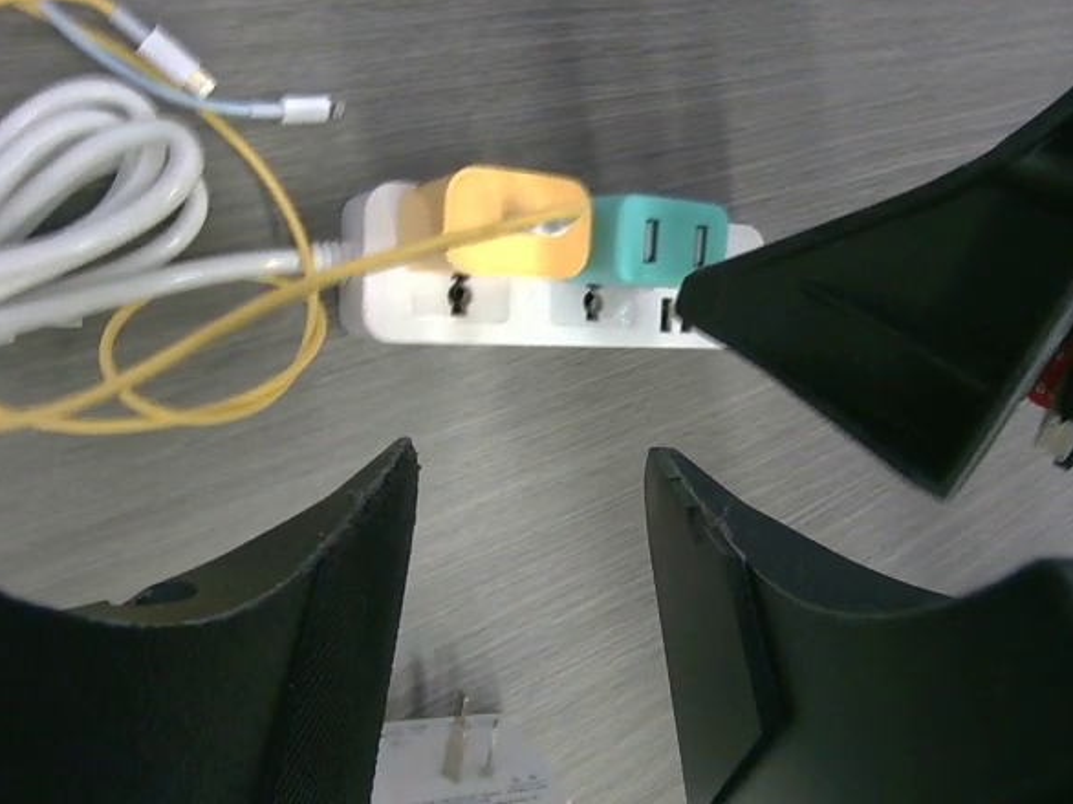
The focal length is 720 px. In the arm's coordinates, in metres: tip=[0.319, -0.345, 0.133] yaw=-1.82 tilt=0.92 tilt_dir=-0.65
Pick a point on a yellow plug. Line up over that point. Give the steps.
Yellow plug: pixel (471, 198)
Going straight down, the gripper lands at: (384, 404)
Offset right in the image: about 0.001 m
Offset up in the image: about 0.059 m
Image right, in the arm's axes = (cos(yaw), sin(yaw)) = (cos(-1.82), sin(-1.82)) = (-0.247, -0.969)
Image up, in the arm's axes = (-sin(yaw), cos(yaw)) = (0.969, -0.247)
Move = offset right * image right + offset up * image up = 0.001 * (-0.247, -0.969) + 0.059 * (0.969, -0.247) = (0.057, -0.016) m
New position = tip + move = (0.319, -0.345) + (0.057, -0.016) = (0.376, -0.361) m
Distance to move = sqrt(0.057^2 + (-0.016)^2) = 0.059 m
Already lined up (within 0.02 m)? 0.059 >= 0.02, so no
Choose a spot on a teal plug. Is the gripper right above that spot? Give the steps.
Teal plug: pixel (650, 240)
Going straight down, the gripper lands at: (384, 404)
Offset right in the image: about 0.056 m
Offset up in the image: about 0.051 m
Image right, in the arm's axes = (cos(yaw), sin(yaw)) = (cos(-1.82), sin(-1.82)) = (-0.247, -0.969)
Image up, in the arm's axes = (-sin(yaw), cos(yaw)) = (0.969, -0.247)
Move = offset right * image right + offset up * image up = 0.056 * (-0.247, -0.969) + 0.051 * (0.969, -0.247) = (0.036, -0.067) m
New position = tip + move = (0.319, -0.345) + (0.036, -0.067) = (0.355, -0.412) m
Distance to move = sqrt(0.036^2 + (-0.067)^2) = 0.076 m
Lined up (within 0.02 m)? 0.076 >= 0.02, so no
